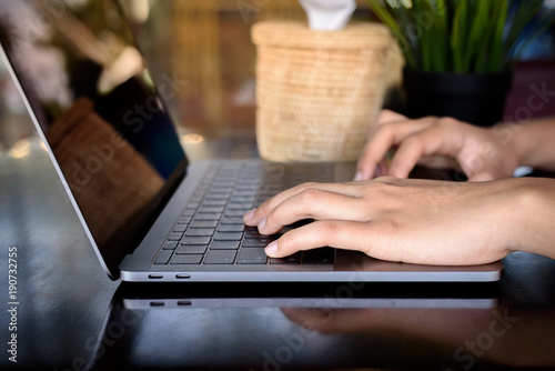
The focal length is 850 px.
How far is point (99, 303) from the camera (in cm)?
49.5
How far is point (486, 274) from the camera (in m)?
0.494
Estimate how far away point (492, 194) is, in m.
0.528
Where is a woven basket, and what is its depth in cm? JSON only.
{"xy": [318, 89], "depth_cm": 77.7}
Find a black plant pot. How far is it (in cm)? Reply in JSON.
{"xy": [457, 96], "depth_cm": 77.8}
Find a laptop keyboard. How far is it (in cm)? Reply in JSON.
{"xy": [225, 216], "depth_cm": 59.3}
